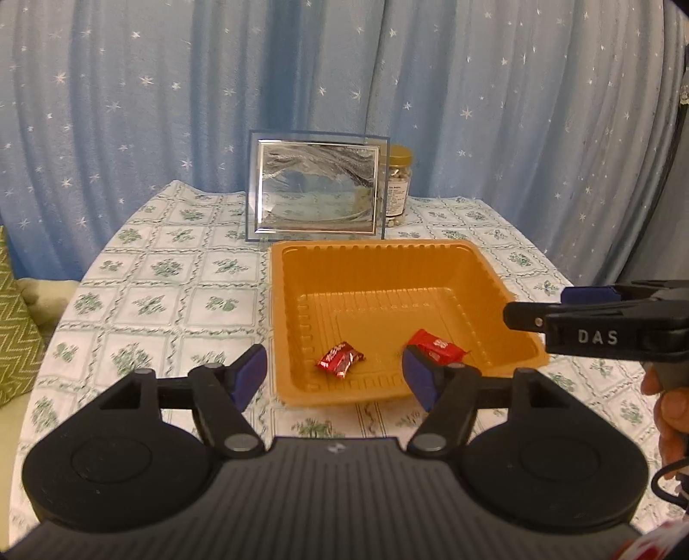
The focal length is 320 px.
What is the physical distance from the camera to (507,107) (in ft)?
2.29

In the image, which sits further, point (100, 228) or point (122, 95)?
point (100, 228)

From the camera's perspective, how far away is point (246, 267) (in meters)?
0.44

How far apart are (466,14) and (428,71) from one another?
184 mm

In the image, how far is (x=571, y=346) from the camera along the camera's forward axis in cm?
14.2

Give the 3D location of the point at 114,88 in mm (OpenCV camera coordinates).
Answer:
(-478, -397, 485)

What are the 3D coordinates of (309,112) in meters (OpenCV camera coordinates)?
(-0.052, -0.324, 0.595)

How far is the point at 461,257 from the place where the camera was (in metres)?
0.42

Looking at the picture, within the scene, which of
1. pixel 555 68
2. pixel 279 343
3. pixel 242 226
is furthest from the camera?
pixel 555 68

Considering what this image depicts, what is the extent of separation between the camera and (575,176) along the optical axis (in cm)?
73.2

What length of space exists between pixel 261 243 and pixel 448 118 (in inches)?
20.75

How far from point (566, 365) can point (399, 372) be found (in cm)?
24.3

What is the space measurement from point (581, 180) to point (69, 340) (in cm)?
139.6

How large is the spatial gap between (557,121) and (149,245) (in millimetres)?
1063

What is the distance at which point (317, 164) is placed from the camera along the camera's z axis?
0.47 meters

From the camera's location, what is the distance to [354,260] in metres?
0.40

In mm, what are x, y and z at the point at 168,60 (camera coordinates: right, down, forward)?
(-339, -430, 483)

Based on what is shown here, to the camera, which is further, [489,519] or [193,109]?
[193,109]

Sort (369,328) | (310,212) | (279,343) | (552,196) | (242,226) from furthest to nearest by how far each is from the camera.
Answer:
(552,196) → (242,226) → (310,212) → (369,328) → (279,343)

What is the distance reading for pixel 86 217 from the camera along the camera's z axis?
63.5cm

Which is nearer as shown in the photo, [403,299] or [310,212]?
[403,299]

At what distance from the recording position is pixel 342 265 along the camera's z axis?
396mm

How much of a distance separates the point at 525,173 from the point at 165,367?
3.289 ft
